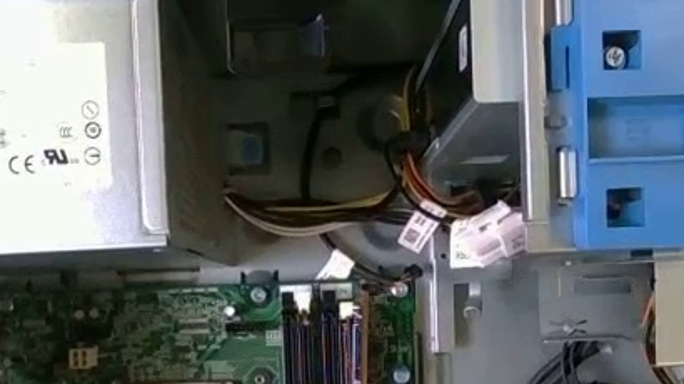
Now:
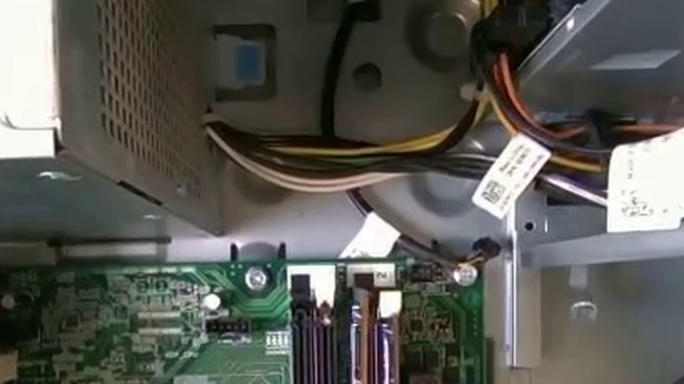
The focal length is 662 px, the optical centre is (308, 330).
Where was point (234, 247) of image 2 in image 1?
[243, 274]
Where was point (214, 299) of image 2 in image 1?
[230, 309]
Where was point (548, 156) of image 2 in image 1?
[445, 213]
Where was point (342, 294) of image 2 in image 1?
[316, 304]
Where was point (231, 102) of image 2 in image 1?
[239, 176]
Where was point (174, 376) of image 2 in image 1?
[204, 362]
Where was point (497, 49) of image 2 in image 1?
[404, 152]
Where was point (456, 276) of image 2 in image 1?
[393, 291]
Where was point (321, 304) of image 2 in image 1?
[301, 311]
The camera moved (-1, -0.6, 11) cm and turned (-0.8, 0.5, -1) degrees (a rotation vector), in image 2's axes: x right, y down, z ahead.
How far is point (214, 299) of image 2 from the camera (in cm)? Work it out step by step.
In image 1: (230, 309)
Lens distortion: small
Corrected for the turn = (230, 309) rotated by (0.8, -0.5, 1) degrees = (225, 298)
Parallax in x = 225 - 214 = 11 px
Pixels from centre = 225 - 308 = -83 px
Depth = (focal length * move right - pixels from centre * move ahead) / parallax = (662 * (-1) - (-83) * 11) / 11 = (-662 - (-913)) / 11 = 251 / 11 = 22.8 cm
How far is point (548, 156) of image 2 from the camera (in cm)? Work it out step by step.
In image 1: (445, 213)
Lens distortion: small
Corrected for the turn = (445, 213) rotated by (0.8, -0.5, 1) degrees = (441, 206)
Parallax in x = 441 - 548 = -107 px
Pixels from centre = 441 - 308 = 133 px
Depth = (focal length * move right - pixels from centre * move ahead) / parallax = (662 * (-1) - 133 * 11) / (-107) = (-662 - 1463) / (-107) = -2125 / (-107) = 19.9 cm
